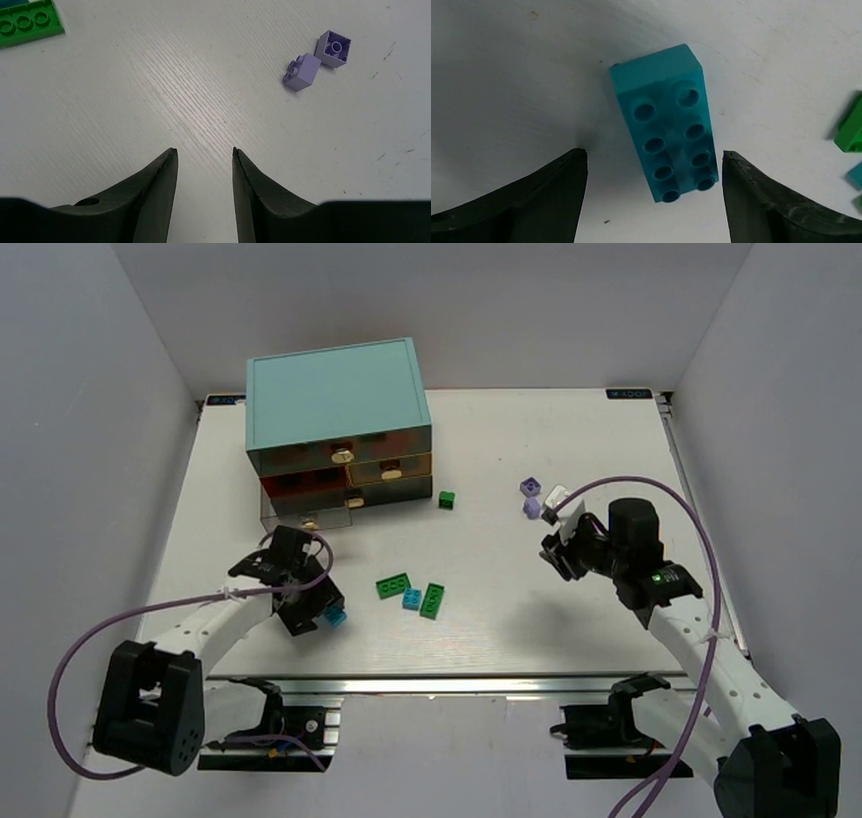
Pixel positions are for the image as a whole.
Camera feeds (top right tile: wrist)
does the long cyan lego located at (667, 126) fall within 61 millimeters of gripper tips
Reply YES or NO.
YES

